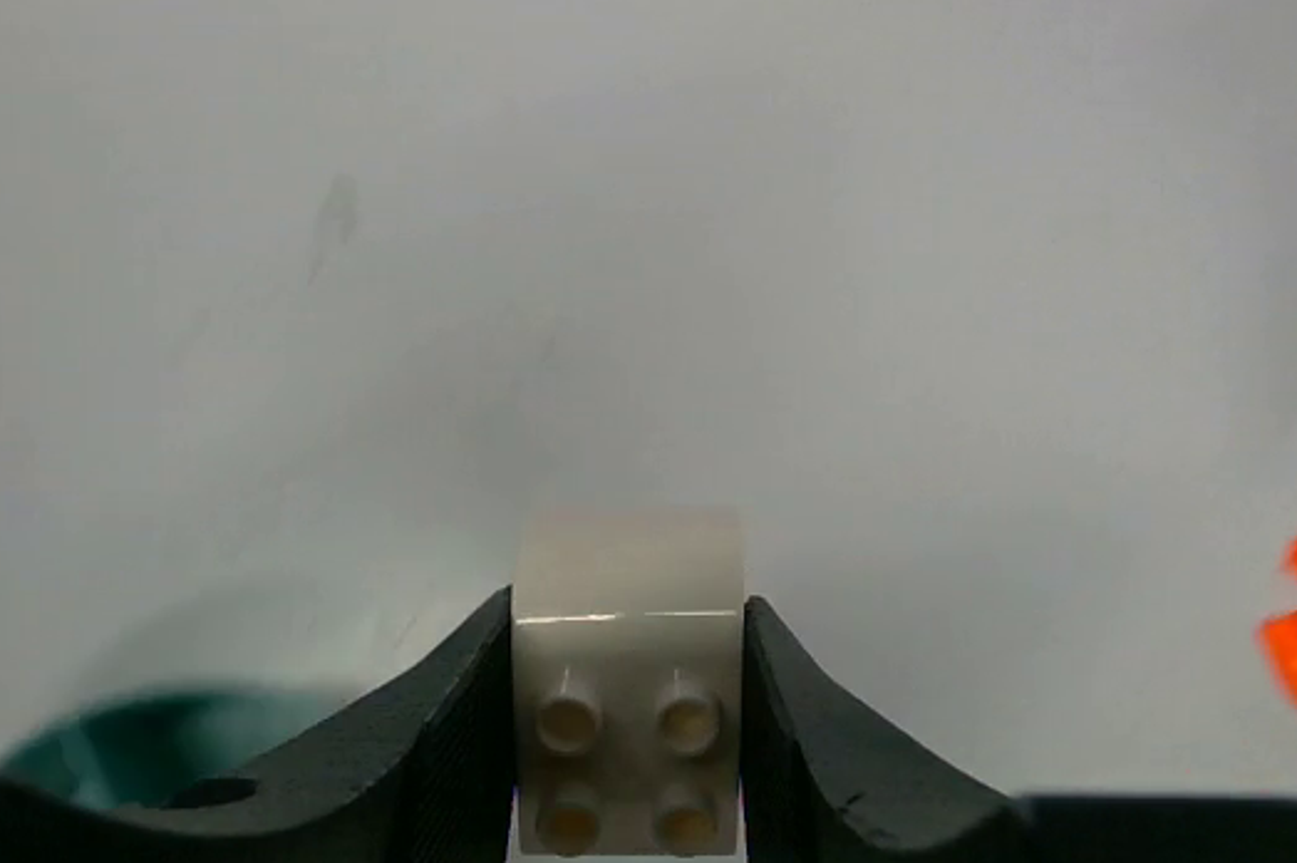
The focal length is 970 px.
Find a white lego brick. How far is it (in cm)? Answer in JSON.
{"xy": [626, 678], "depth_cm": 13.2}
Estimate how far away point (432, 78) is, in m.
0.41
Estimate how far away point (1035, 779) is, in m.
0.39
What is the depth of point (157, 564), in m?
0.36
